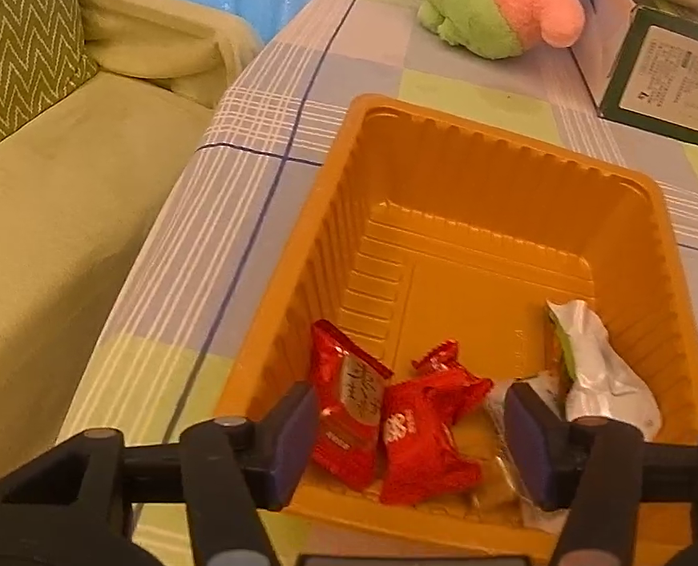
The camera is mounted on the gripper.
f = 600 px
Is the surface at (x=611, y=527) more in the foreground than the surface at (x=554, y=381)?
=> Yes
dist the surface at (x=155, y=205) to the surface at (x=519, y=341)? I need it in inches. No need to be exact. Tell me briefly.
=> About 27 inches.
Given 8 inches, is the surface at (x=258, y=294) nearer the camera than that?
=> No
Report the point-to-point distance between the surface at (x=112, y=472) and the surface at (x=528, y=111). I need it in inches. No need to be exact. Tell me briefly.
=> About 20 inches apart.
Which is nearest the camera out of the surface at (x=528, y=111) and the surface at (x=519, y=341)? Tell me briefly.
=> Closer: the surface at (x=519, y=341)
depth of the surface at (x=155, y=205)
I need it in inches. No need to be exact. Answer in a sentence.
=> I'd say 35 inches.
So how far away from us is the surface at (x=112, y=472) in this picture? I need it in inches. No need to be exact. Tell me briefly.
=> About 3 inches from the camera.
